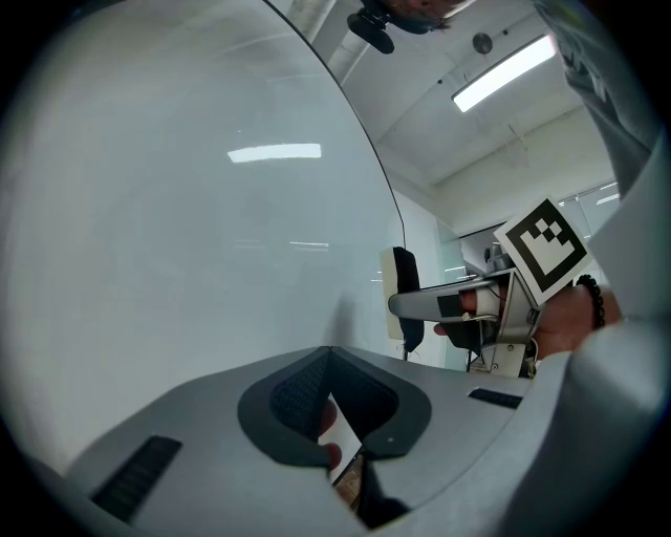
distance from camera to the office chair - no office chair in view
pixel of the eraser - x=407, y=271
